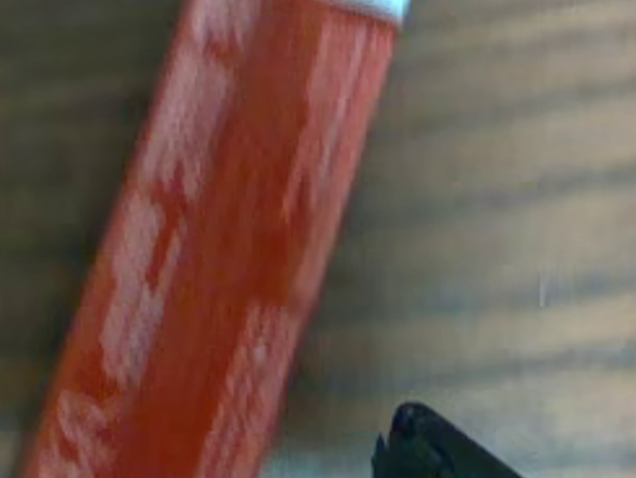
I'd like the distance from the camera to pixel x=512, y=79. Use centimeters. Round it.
13
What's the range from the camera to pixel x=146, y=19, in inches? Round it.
5
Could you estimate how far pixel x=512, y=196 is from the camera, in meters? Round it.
0.13
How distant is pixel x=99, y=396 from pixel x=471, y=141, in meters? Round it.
0.06
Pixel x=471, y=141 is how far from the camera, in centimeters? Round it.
13
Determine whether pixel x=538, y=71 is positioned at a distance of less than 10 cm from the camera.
No
